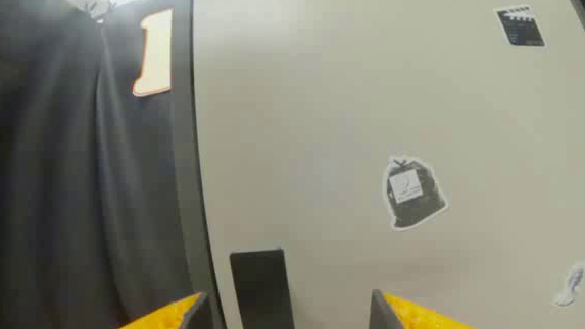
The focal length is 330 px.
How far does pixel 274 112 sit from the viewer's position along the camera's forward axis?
206 mm

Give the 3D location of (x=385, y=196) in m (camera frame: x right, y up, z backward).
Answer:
(0.057, -0.022, -0.198)

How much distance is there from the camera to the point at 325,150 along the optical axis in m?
0.202

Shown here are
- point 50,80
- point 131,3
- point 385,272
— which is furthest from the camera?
point 131,3

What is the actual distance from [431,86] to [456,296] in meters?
0.164

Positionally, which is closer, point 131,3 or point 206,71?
point 206,71

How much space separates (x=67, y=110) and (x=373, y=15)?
89.1 centimetres

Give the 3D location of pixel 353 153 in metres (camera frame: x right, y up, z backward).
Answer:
(0.037, 0.008, -0.201)

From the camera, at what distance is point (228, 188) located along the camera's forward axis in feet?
0.666

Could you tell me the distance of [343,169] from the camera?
0.201 meters

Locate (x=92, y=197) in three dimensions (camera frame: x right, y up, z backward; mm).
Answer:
(-543, -101, -790)

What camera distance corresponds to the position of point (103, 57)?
92.9cm

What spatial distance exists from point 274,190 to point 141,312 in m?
0.833

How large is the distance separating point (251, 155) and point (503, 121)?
174 mm

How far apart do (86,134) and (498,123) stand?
3.100 ft

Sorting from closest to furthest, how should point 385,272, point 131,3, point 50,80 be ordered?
point 385,272 → point 50,80 → point 131,3

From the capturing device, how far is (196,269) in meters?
0.197

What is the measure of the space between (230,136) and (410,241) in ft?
0.446

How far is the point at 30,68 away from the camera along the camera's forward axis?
2.138 ft

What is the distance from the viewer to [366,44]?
207 mm

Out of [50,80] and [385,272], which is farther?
[50,80]

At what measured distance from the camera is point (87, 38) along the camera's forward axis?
880mm

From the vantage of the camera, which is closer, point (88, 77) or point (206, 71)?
point (206, 71)
